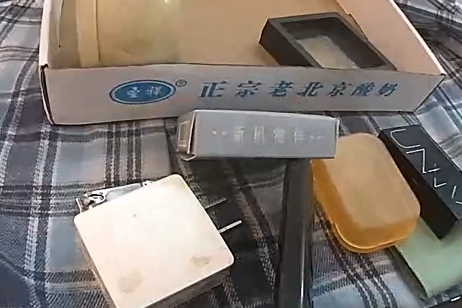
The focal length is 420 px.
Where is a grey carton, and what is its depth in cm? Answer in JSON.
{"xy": [260, 135], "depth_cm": 16.8}
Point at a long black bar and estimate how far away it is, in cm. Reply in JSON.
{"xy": [290, 247], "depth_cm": 13.9}
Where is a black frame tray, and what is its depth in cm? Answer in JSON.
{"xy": [321, 40], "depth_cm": 28.4}
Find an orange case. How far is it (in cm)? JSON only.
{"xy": [365, 193], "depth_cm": 19.2}
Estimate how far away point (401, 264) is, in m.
0.202
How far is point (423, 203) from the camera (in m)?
0.213
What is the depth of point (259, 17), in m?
0.281
